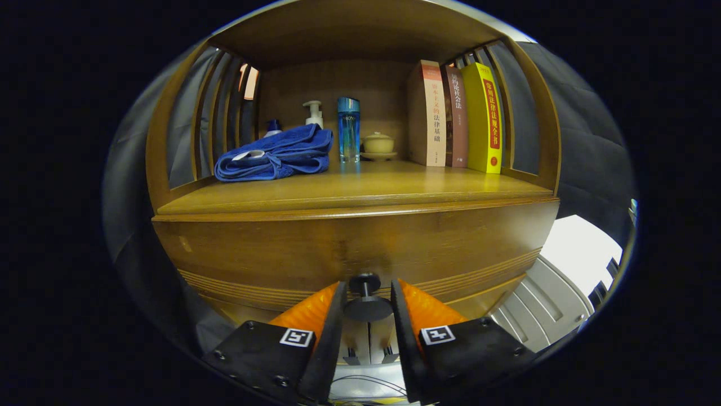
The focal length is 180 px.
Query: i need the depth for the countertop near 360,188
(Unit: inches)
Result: 6.2
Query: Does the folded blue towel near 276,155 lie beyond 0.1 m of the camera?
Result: yes
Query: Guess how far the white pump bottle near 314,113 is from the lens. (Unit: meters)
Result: 0.374
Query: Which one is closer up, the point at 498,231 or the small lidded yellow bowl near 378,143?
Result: point at 498,231
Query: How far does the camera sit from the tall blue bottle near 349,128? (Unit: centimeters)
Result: 38.1
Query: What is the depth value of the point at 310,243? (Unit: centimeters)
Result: 12.6
